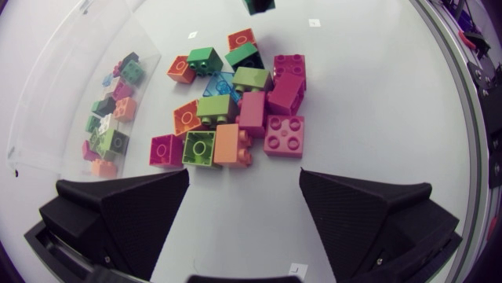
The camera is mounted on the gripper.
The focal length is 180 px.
Toward the orange brick at (x=234, y=141), the magenta brick at (x=285, y=97) must move in the image in this vertical direction: down.
The way the pink brick at (x=283, y=145) must go, vertically in the frame, to land at the magenta brick at (x=285, y=97) is up.
